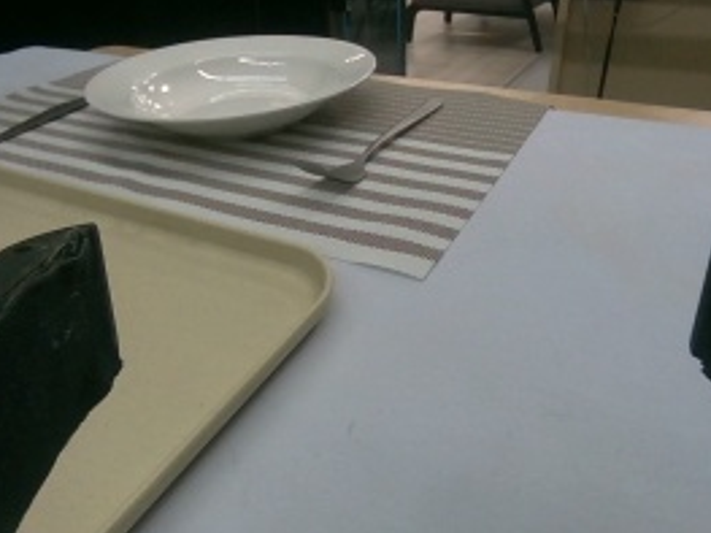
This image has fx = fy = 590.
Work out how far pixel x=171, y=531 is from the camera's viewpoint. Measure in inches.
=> Estimated at 6.7 inches.
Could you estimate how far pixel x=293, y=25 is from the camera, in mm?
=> 1456 millimetres or so.
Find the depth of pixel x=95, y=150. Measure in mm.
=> I'd say 412 millimetres.
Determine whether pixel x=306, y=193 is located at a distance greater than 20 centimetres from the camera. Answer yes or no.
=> Yes
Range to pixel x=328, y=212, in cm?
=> The camera is 32.3 centimetres from pixel x=328, y=212.
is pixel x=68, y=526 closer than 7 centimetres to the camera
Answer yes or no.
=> No
